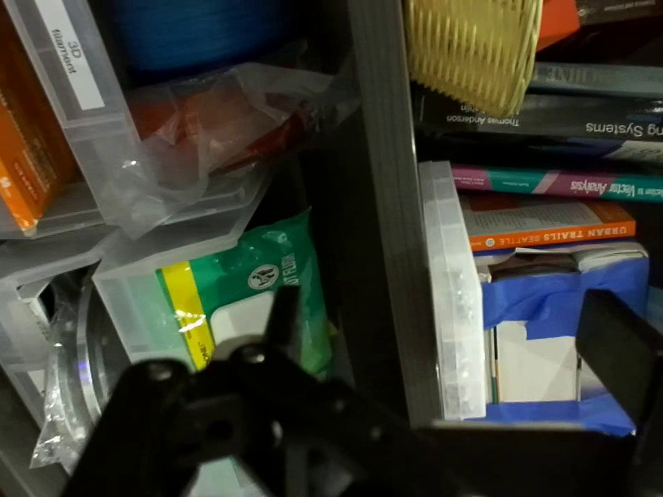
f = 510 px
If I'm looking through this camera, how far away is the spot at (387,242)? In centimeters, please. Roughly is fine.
30
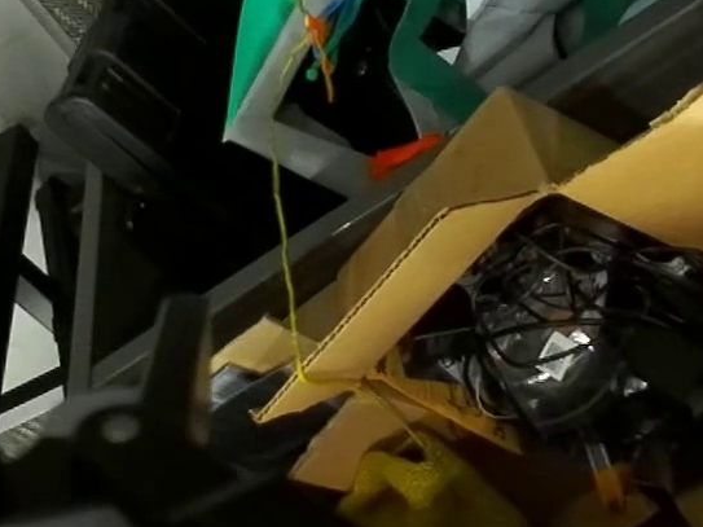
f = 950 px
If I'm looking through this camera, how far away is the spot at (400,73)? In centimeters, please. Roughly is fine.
82
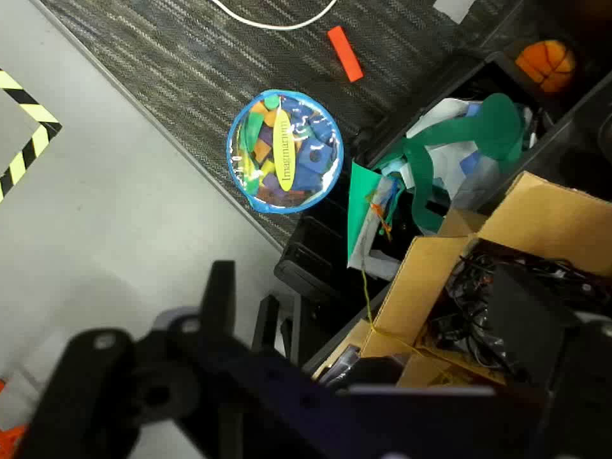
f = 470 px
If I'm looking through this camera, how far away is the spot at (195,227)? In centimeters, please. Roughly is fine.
162
